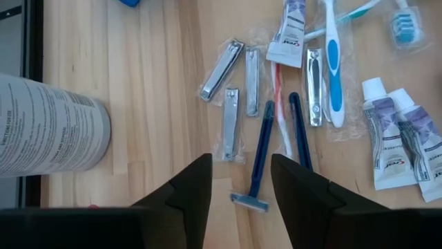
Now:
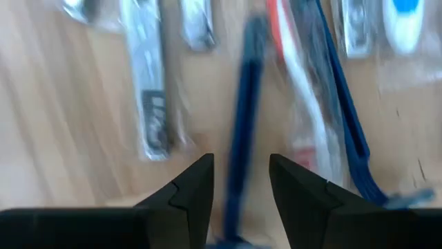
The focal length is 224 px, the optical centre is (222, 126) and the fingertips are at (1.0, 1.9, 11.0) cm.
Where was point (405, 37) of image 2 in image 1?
[336, 120]
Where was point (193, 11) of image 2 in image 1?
[251, 101]
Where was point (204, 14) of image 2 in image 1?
[255, 102]
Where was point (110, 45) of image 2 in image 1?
[215, 111]
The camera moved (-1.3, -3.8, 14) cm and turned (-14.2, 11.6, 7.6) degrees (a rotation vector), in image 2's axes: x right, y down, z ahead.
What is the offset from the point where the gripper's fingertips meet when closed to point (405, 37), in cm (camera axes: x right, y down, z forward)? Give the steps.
In image 1: (336, 120)
Lens distortion: small
Without the rotation = (336, 120) rotated by (14.2, -11.6, -7.6) degrees = (282, 54)
Disparity in x = 282 - 405 = -123 px
Pixels from centre = 282 - 222 = 60 px
Depth = (focal length × move right - pixels from centre × move ahead) / disparity = (224 × (-1.3) - 60 × 14) / (-123) = (-291.2 - 840) / (-123) = -1131.2 / (-123) = 9.2 cm
Right of the camera = (x - centre x) × depth / focal length = (405 - 222) × 9.2 / 224 = 7.5 cm
Down from the camera = (y - centre y) × depth / focal length = (37 - 126) × 9.2 / 224 = -3.7 cm
Offset = (right, down, depth) - fingertips = (7.5, -3.7, 9.2) - (1.0, 1.9, 11.0) = (6.5, -5.6, -1.8) cm
Is that point where the fingertips would close? no
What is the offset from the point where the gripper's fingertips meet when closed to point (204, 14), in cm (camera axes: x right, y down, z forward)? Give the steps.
In image 1: (255, 102)
Lens distortion: small, but the parallax is too slight for a reliable depth
Depth by eye ≈ 9.8 cm
Right of the camera = (x - centre x) × depth / focal length = (204 - 222) × 9.8 / 224 = -0.8 cm
Down from the camera = (y - centre y) × depth / focal length = (14 - 126) × 9.8 / 224 = -4.9 cm
Offset = (right, down, depth) - fingertips = (-0.8, -4.9, 9.8) - (1.0, 1.9, 11.0) = (-1.8, -6.8, -1.2) cm
Is that point where the fingertips would close? no
